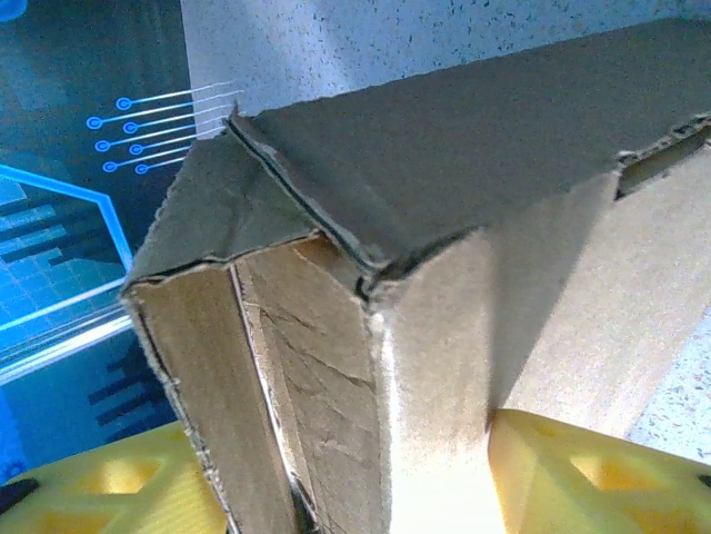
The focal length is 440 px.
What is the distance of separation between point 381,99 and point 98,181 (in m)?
0.627

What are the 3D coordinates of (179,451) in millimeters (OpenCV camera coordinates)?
(-30, 30, 73)

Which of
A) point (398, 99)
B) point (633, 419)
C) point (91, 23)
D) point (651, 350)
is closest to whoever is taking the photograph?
point (398, 99)

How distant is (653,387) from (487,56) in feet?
0.558

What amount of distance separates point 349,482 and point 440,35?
0.215m

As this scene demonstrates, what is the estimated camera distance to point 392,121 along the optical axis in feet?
0.286

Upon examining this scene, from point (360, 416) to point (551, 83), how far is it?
3.47 inches

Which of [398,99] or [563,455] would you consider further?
[398,99]

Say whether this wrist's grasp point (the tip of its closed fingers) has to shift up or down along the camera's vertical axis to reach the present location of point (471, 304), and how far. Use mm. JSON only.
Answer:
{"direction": "up", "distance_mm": 29}

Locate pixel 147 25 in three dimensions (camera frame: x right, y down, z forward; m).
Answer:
(-0.234, -0.275, 0.480)

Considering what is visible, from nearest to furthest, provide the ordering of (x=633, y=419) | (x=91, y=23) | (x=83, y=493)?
1. (x=83, y=493)
2. (x=633, y=419)
3. (x=91, y=23)

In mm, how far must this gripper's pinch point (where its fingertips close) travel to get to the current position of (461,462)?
22

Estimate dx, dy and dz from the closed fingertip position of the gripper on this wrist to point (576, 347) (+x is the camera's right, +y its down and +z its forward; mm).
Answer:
(52, -16, 13)

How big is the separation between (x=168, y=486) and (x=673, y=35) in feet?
0.572

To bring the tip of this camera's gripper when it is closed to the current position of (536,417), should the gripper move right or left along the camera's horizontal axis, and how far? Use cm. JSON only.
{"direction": "right", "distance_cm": 3.3}

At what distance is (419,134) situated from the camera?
83 mm

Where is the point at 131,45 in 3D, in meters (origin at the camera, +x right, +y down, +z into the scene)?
(-0.255, -0.256, 0.487)

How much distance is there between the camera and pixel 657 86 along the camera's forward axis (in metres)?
0.101

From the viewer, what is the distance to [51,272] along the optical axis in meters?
0.673

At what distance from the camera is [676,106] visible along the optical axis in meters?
0.092

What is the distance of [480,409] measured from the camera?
0.289ft

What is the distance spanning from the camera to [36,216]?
583 mm

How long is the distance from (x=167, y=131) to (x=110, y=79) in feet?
0.342

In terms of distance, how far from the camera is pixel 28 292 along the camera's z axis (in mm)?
676

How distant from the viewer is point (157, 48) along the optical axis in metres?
0.506

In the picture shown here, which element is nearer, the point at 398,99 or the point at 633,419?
the point at 398,99
